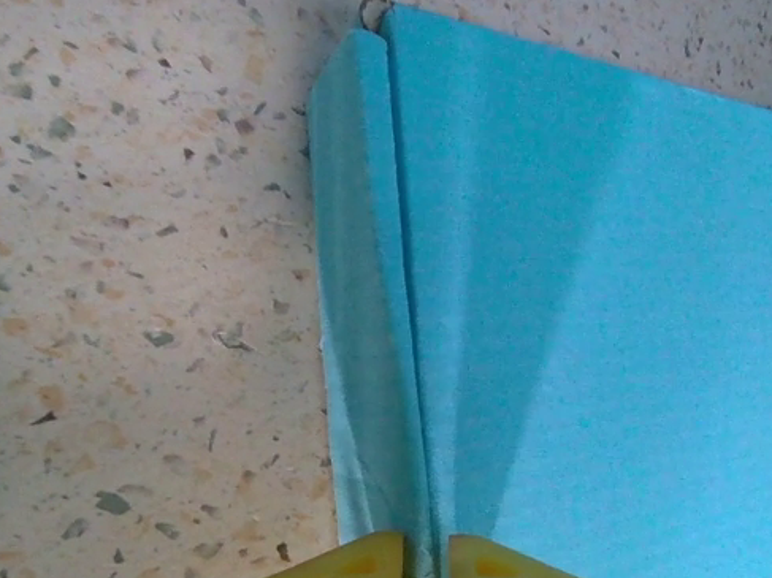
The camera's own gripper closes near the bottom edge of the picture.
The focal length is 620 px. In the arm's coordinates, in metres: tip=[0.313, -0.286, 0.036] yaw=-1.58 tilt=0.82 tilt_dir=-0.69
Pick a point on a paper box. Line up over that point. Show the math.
Paper box: pixel (639, 330)
Going straight down, the gripper lands at: (350, 544)
Gap right in the picture ≈ 0.063 m
Gap up in the picture ≈ 0.043 m
Picture right, in the arm's axes = (cos(yaw), sin(yaw)) = (cos(-1.58), sin(-1.58)) = (-0.009, -1.000)
Picture up, in the arm's axes = (-sin(yaw), cos(yaw)) = (1.000, -0.009)
Move = gap right × picture right + gap up × picture up = 0.063 × (-0.009, -1.000) + 0.043 × (1.000, -0.009) = (0.042, -0.063) m
Target = tip + move = (0.313, -0.286) + (0.042, -0.063) = (0.355, -0.349) m
Distance to move = √(0.042² + (-0.063)²) = 0.076 m
Lined up to begin with (within 0.02 m)? 0.076 ≥ 0.02, so no
